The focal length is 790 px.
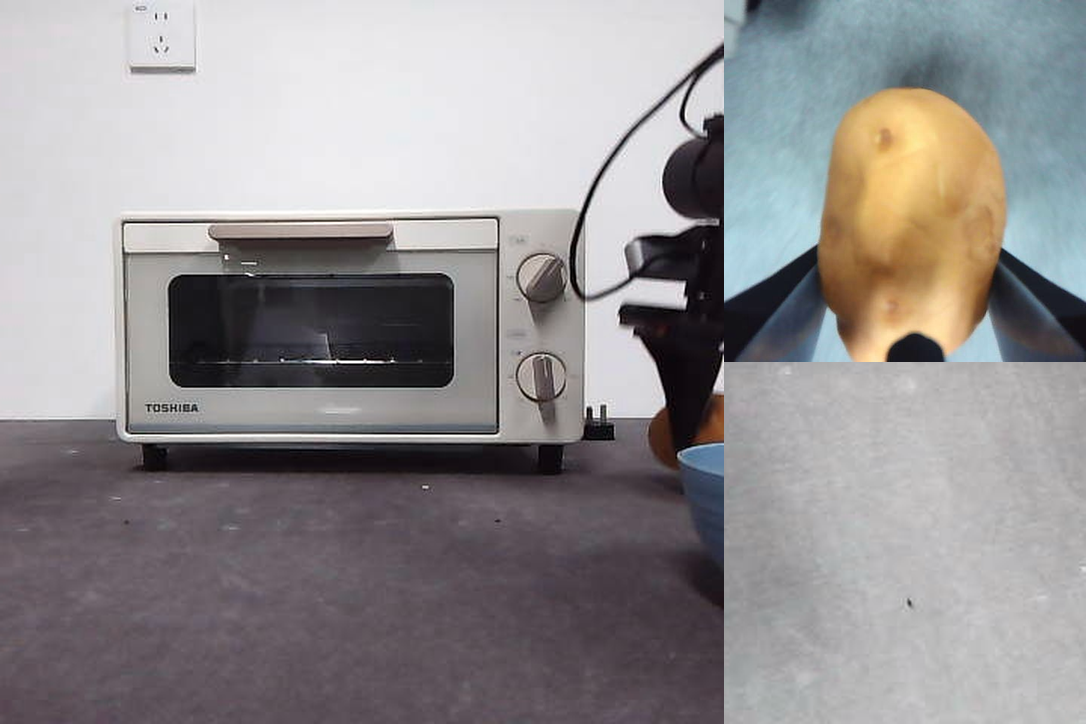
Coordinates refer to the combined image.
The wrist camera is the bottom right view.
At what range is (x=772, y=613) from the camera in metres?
0.340

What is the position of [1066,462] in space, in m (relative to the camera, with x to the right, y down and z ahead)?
(0.081, -0.041, 0.399)

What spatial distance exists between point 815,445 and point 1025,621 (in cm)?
12.3

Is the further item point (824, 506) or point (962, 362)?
point (962, 362)

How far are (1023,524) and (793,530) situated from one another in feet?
0.353

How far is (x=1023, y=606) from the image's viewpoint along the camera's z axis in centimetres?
36.9

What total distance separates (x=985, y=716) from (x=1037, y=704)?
0.086ft

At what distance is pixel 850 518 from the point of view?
14.21 inches

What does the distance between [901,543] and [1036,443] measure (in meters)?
0.091

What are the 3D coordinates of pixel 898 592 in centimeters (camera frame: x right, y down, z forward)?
(-0.3, 2.2, 35.6)

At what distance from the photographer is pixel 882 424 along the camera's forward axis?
379 mm

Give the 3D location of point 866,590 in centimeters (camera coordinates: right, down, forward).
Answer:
(-1.6, 2.1, 35.2)

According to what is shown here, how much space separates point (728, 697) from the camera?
32.5 cm

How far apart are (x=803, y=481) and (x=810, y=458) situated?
1.1 cm

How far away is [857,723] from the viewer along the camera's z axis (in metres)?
0.334

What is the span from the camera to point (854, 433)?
374mm

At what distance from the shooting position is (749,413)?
0.364 metres

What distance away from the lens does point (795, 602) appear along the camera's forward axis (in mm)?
343

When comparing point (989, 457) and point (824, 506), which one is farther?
point (989, 457)

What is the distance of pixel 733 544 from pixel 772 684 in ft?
0.196
